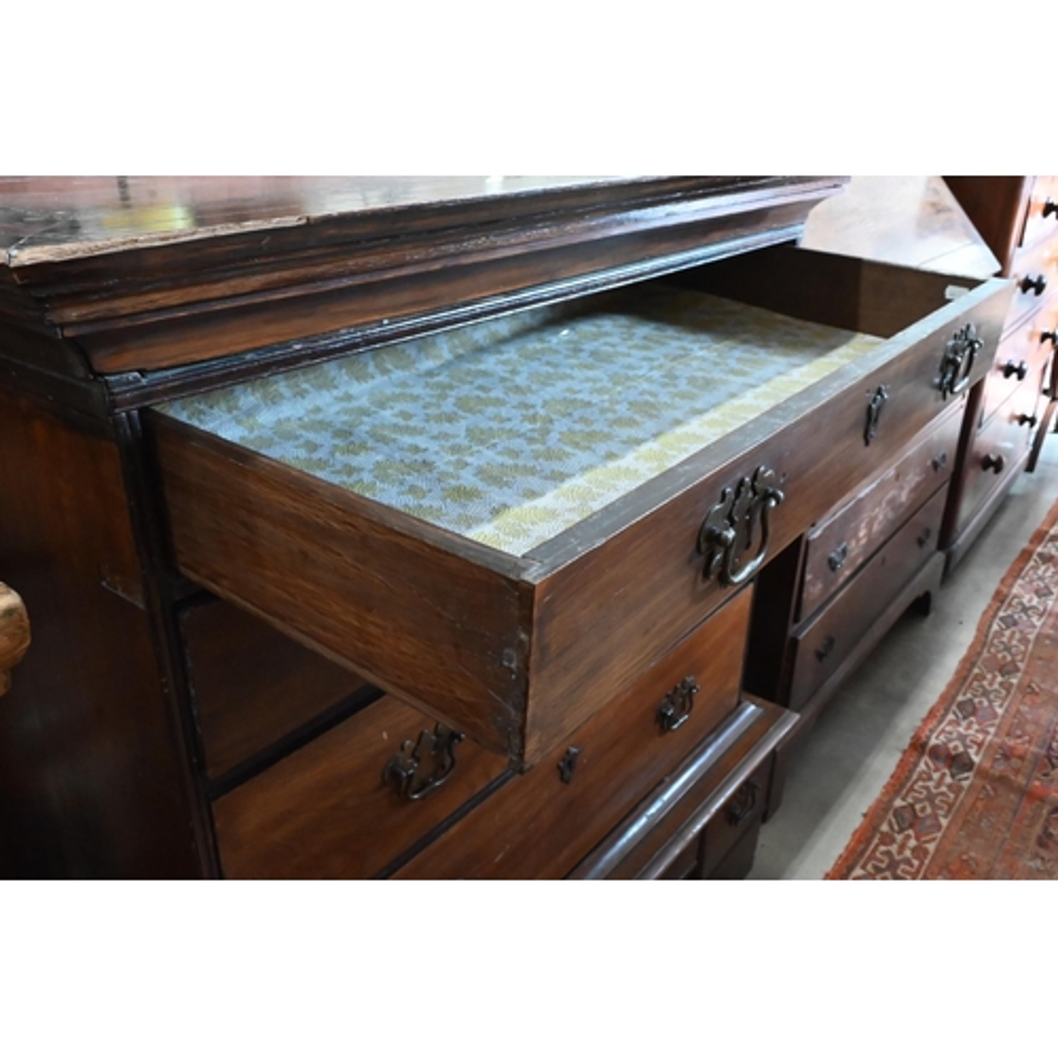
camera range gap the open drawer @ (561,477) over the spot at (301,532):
0.25 metres
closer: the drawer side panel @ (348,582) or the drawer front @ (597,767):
The drawer side panel
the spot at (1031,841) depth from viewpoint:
2.20 metres
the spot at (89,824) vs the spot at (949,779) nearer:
The spot at (89,824)
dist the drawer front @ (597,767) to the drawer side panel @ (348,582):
0.63 metres
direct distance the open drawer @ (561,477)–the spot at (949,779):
1.17 metres
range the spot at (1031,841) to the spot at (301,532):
1.41 metres
